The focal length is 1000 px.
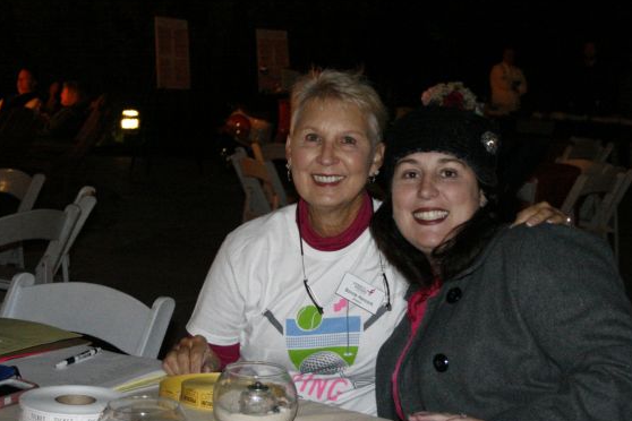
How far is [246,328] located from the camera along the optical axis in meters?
2.56

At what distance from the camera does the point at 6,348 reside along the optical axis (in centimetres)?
218

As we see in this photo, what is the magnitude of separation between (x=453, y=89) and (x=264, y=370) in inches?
34.9

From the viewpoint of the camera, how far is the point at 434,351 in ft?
6.82

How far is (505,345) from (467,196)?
0.36 metres

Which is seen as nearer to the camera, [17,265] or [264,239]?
[264,239]

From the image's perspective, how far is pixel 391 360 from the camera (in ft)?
7.23

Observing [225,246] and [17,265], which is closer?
[225,246]

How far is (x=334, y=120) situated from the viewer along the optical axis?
8.49 ft

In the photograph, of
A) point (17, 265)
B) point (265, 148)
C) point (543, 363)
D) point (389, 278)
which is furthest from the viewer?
point (265, 148)

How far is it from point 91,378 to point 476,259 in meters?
0.83

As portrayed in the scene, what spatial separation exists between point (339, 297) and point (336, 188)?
289 millimetres

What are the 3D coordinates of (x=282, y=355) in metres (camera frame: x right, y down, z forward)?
(-0.08, 0.36, 2.49)

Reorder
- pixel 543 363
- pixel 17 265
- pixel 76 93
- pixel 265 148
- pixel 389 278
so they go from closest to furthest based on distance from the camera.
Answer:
pixel 543 363, pixel 389 278, pixel 17 265, pixel 265 148, pixel 76 93

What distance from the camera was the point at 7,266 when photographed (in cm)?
520

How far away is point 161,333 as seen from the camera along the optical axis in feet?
8.01

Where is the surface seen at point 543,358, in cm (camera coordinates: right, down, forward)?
(46, 30, 200)

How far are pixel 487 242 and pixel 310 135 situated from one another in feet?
2.24

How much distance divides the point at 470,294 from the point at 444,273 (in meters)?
0.09

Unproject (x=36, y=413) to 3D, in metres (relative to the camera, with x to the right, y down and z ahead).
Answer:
(-0.45, 0.33, 1.63)

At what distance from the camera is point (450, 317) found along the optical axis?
2.09 meters

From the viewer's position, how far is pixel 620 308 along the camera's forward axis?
1.88 metres

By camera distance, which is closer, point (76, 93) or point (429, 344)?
point (429, 344)
